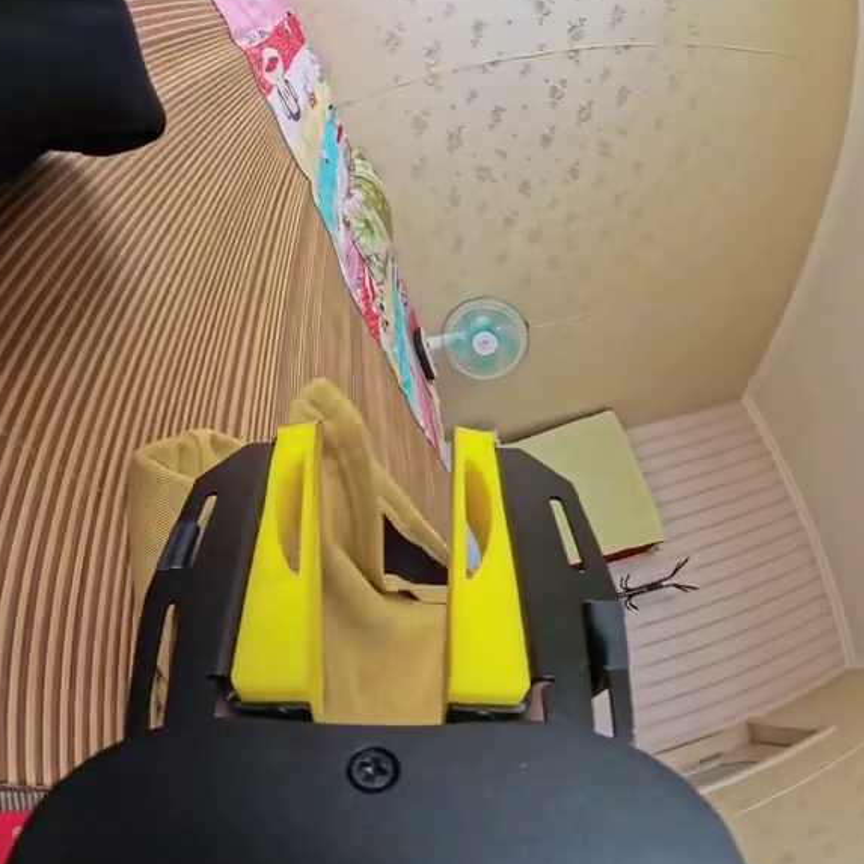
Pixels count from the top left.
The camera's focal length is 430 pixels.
Quick check: the fan wider than 0.9 m?
No
What depth would a depth sensor at the camera report for the fan? A rough figure will do.
Roughly 2.0 m
